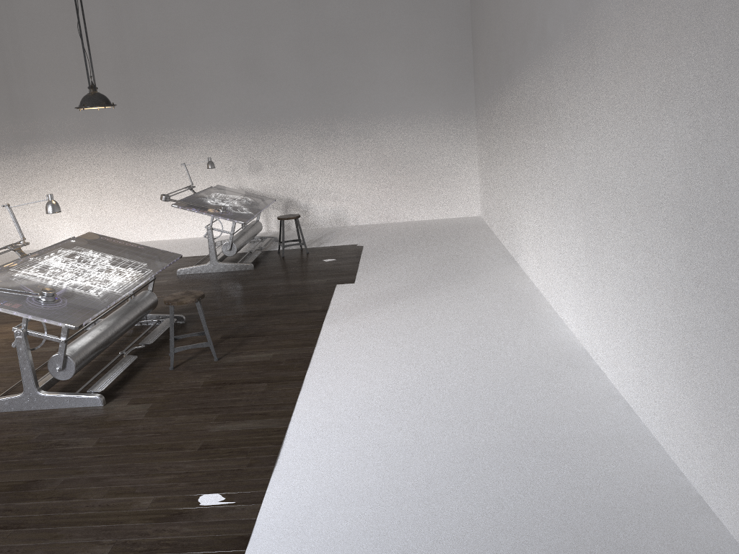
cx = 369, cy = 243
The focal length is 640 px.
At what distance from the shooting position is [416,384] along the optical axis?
4281mm

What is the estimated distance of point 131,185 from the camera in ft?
34.5

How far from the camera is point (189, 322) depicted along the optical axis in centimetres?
606

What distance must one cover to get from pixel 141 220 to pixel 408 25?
535 cm

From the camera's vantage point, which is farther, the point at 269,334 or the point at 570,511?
the point at 269,334

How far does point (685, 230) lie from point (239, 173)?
8.41 m

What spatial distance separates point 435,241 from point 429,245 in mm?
268

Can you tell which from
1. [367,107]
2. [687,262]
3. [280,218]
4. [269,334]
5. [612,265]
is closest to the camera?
[687,262]

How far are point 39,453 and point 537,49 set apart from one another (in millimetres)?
4760

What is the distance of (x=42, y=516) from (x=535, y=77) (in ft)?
15.9

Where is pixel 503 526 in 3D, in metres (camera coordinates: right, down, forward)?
(0.58, 1.23, 2.78)

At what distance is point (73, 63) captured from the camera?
10.1m

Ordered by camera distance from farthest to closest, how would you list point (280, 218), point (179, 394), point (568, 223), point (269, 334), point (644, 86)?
1. point (280, 218)
2. point (269, 334)
3. point (568, 223)
4. point (179, 394)
5. point (644, 86)

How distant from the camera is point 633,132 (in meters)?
3.36

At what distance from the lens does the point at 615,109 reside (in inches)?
142

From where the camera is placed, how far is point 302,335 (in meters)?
5.43

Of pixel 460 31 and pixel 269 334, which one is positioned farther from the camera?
pixel 460 31

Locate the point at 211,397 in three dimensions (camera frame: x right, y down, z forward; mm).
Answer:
(-1070, 1047, 4339)

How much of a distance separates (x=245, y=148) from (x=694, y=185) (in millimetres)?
8420

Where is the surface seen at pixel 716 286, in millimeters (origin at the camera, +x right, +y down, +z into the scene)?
(1401, 174, 2582)

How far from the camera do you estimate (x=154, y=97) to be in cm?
1020

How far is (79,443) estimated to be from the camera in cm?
386

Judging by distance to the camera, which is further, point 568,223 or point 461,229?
point 461,229
